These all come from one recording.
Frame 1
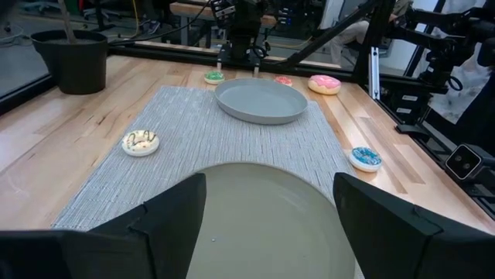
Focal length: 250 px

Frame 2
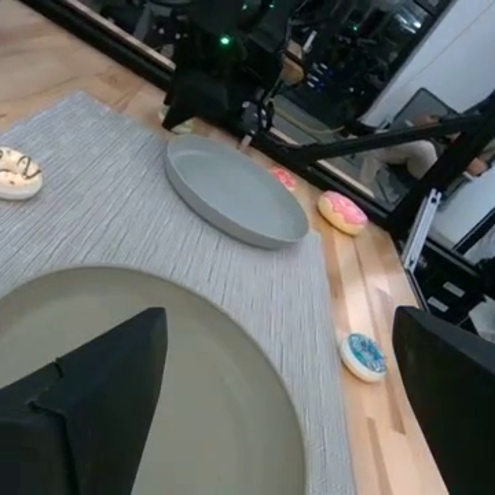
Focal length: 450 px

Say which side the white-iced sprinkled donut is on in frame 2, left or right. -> left
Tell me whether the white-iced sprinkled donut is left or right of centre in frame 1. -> left
